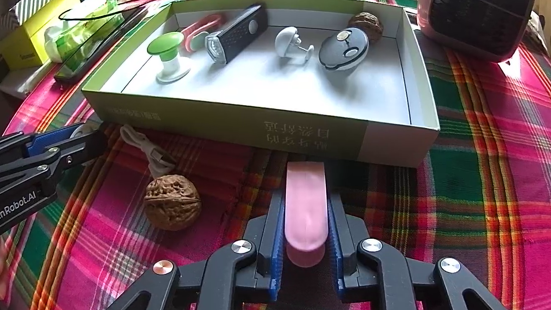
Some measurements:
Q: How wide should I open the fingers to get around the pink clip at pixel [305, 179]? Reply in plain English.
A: Something like 0.7 inches.
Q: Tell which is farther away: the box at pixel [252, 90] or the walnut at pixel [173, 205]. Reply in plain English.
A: It's the box.
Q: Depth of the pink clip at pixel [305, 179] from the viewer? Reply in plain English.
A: About 4.5 inches from the camera.
